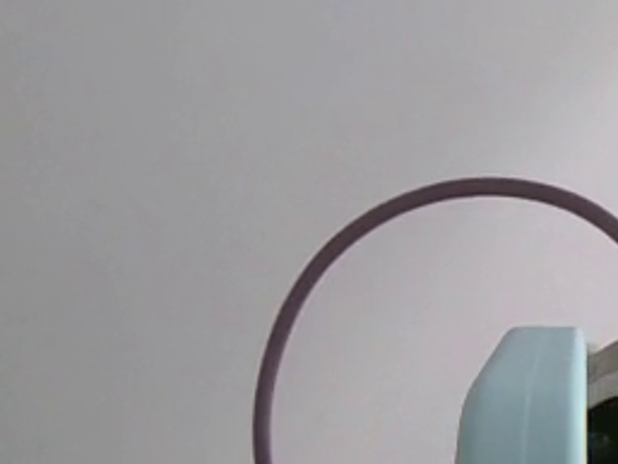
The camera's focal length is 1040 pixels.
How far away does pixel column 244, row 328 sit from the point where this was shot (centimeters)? 79 cm.
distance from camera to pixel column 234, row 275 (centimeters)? 79 cm.
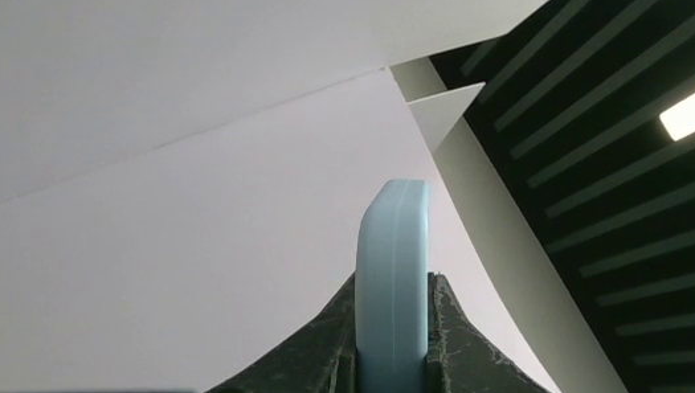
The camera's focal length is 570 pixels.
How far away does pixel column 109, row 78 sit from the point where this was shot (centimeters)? 64 cm.
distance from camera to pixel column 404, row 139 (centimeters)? 98 cm.
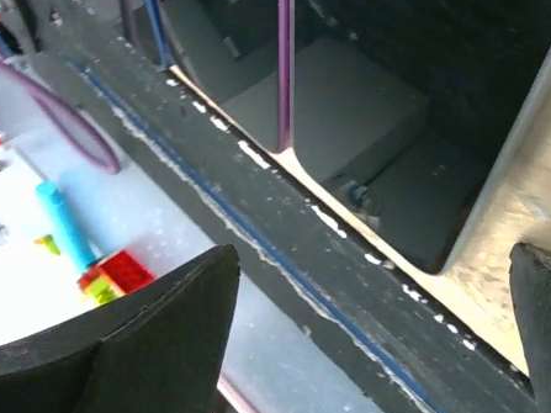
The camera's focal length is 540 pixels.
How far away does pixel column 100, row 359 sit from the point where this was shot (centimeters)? 8 cm.
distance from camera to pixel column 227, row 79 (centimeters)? 20 cm.
